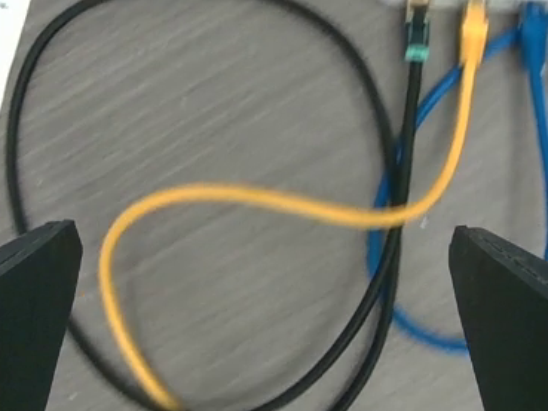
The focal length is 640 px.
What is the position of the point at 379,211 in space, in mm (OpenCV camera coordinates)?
(55, 3, 339)

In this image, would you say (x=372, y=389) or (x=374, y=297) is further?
(x=372, y=389)

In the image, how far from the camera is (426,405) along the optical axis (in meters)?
0.339

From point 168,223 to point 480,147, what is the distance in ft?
0.567

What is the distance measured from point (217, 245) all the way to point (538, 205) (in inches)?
6.74

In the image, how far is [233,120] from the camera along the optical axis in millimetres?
351

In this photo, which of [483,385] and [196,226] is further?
[196,226]

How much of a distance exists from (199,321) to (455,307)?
13.5 cm

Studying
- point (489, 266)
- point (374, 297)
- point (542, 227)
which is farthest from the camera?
point (542, 227)

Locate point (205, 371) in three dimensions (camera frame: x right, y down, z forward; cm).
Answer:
(-3.6, 8.8, 34.8)

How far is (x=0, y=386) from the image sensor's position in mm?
110

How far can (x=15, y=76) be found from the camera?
0.360 m

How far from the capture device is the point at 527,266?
113 millimetres

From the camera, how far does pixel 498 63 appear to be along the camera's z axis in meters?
0.341

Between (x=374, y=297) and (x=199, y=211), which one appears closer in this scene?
(x=374, y=297)

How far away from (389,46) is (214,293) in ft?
0.538

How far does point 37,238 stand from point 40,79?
25.7cm

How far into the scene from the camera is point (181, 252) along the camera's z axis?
35.1cm

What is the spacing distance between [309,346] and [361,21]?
178 mm

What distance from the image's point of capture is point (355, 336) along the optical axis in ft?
1.121

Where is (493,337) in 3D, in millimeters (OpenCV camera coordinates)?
(42, 25, 123)

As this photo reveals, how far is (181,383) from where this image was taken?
1.143ft

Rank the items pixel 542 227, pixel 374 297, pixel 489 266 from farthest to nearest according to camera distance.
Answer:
pixel 542 227, pixel 374 297, pixel 489 266
